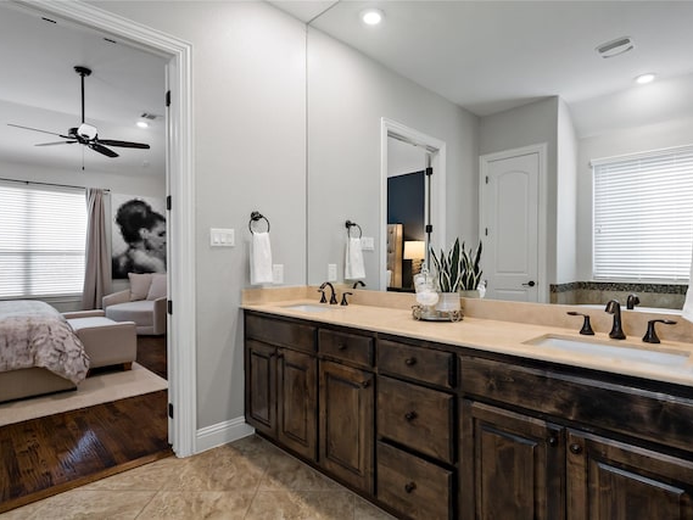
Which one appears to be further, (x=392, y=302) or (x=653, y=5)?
(x=392, y=302)

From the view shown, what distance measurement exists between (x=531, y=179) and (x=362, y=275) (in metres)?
1.27

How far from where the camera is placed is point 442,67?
6.62 feet

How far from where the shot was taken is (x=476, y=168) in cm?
177

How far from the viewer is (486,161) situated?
5.69 ft

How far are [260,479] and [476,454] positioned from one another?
119cm

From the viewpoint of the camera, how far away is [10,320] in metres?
3.12

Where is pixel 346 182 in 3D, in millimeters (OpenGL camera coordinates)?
(3, 537, -2689)

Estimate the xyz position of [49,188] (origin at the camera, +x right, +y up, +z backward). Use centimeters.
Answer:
(-457, 111, -615)

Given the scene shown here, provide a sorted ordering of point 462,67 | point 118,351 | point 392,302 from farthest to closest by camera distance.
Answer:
point 118,351 → point 392,302 → point 462,67

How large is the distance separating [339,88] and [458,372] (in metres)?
2.14

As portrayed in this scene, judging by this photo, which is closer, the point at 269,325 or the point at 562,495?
the point at 562,495

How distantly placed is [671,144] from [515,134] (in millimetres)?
554

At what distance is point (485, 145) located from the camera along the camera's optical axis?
1.74 meters

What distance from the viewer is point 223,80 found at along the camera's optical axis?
236 centimetres

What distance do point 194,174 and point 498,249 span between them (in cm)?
168

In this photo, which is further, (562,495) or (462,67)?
(462,67)

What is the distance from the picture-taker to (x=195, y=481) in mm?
1956

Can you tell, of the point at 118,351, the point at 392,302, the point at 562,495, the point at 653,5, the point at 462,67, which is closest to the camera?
the point at 562,495

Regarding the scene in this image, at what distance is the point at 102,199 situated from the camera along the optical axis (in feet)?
21.3

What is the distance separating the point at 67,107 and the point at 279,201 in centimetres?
336

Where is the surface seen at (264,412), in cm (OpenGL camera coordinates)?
(-47, -87, -225)

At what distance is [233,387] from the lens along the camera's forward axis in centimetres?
242
